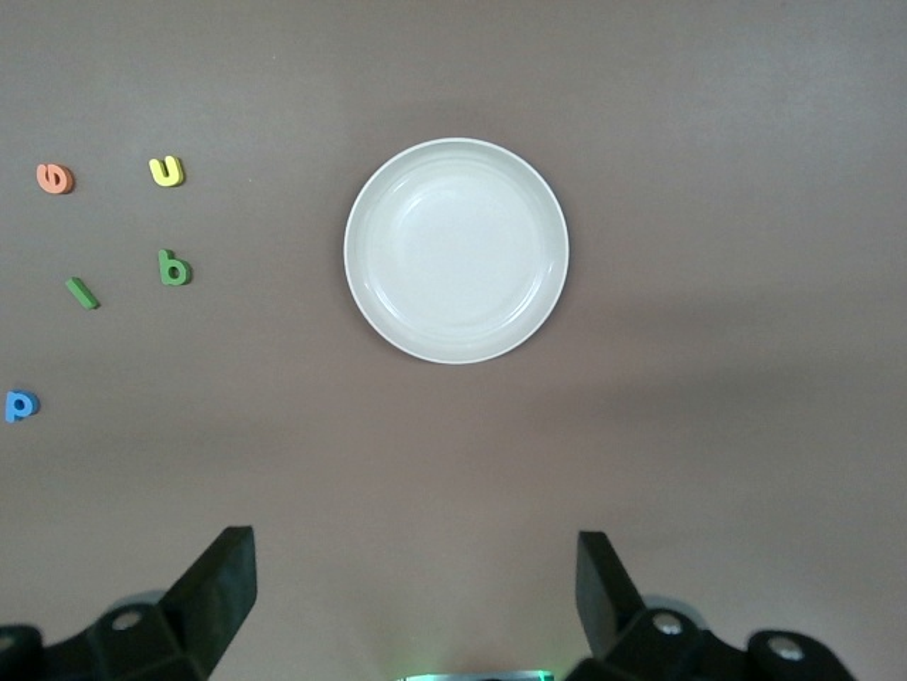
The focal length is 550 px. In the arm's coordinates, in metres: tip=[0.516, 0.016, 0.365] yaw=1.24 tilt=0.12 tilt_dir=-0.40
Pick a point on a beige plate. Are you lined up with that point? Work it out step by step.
Beige plate: pixel (455, 250)
Spot straight below the gripper: (444, 316)
Gap right in the picture ~ 0.011 m
Gap up in the picture ~ 0.062 m
Picture right, in the arm's axes = (cos(yaw), sin(yaw)) = (cos(1.24), sin(1.24)) = (0.325, 0.946)
Picture up, in the arm's axes = (-sin(yaw), cos(yaw)) = (-0.946, 0.325)
Move = gap right * picture right + gap up * picture up = 0.011 * (0.325, 0.946) + 0.062 * (-0.946, 0.325) = (-0.055, 0.031) m
New position = tip + move = (0.516, 0.016) + (-0.055, 0.031) = (0.461, 0.047) m
Length of the move = sqrt((-0.055)**2 + 0.031**2) = 0.063 m
Lined up (within 0.02 m)? 0.063 >= 0.02, so no
